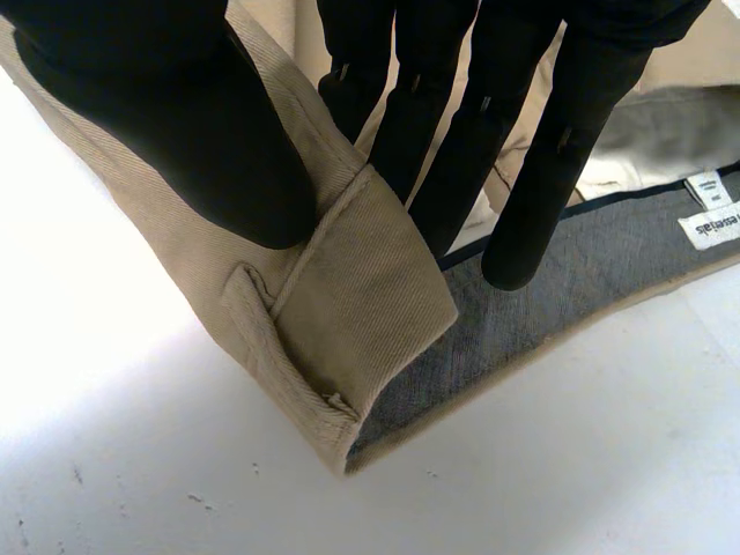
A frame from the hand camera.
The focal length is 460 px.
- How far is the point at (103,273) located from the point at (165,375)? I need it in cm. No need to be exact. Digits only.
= 4
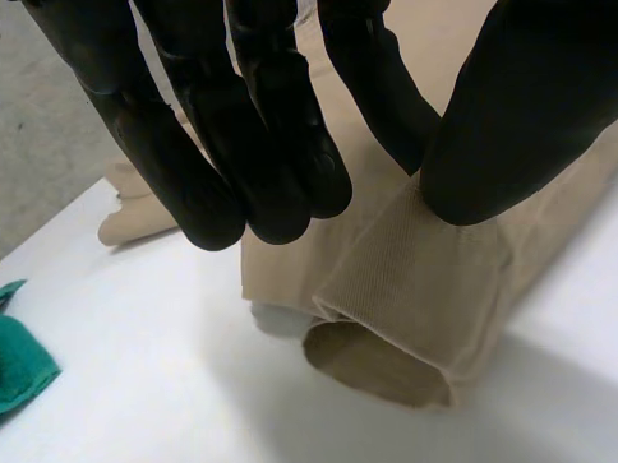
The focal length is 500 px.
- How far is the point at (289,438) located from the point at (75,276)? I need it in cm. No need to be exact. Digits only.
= 31
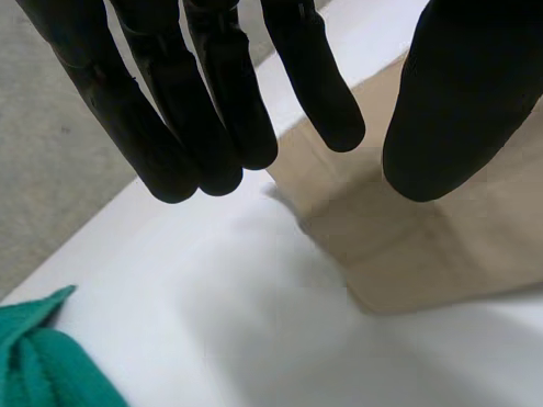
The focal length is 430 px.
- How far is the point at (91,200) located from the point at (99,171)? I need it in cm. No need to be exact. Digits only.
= 4
